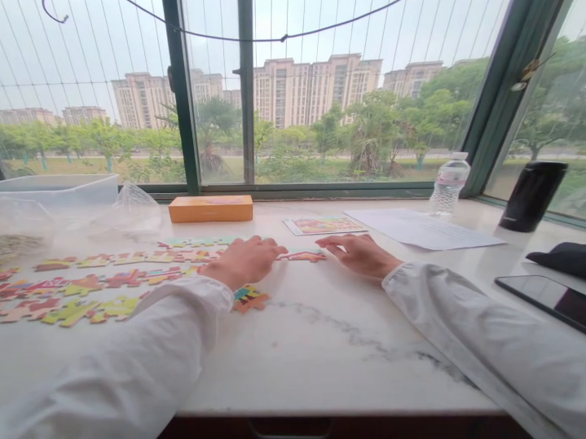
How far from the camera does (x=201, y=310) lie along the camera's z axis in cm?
26.0

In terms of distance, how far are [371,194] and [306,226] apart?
1.387 feet

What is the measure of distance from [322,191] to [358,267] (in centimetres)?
56.6

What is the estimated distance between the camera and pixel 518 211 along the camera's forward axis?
0.721 metres

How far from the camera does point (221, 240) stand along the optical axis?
1.833 feet

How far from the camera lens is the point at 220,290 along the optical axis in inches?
11.21

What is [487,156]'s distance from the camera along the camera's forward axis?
0.999 metres

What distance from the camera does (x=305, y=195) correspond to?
940 millimetres

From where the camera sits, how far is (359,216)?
78.2 centimetres

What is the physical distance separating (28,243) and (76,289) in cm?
24.2

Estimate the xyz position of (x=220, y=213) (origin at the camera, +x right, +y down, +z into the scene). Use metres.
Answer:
(-0.194, -0.022, 0.668)

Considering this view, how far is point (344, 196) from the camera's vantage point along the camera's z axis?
3.184 ft

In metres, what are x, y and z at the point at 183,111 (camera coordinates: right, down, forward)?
(-0.317, -0.417, 0.692)

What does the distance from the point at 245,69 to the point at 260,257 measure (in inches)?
29.79

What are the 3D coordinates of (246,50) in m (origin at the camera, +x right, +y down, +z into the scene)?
(-0.132, -0.639, 0.700)

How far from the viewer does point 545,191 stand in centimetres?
68.7
